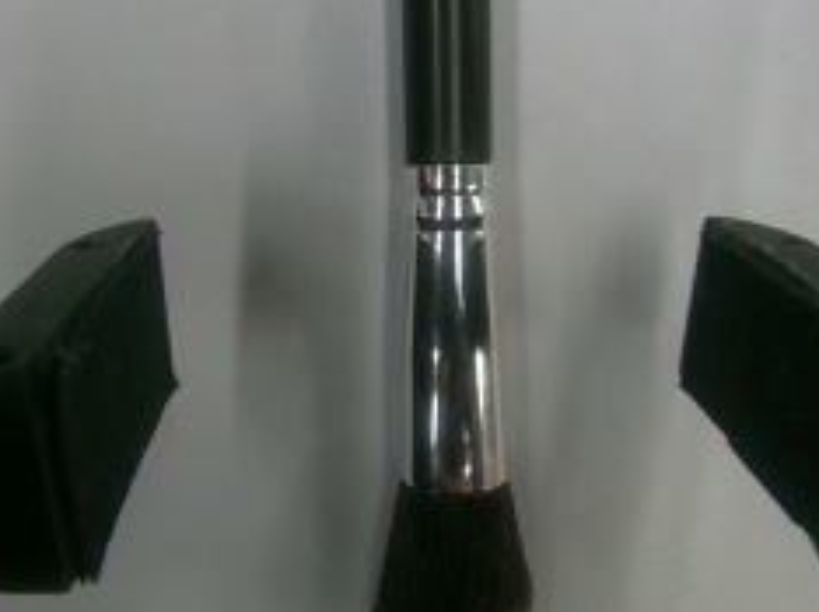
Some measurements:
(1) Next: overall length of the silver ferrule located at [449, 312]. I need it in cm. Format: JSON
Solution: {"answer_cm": 4}
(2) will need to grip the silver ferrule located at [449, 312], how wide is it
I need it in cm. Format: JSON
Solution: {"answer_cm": 1}
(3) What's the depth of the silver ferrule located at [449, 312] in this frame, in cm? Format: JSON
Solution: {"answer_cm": 10}
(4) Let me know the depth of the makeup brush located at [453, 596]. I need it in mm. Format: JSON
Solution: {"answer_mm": 106}
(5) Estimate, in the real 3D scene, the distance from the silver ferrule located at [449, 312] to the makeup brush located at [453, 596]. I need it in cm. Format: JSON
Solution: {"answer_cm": 4}
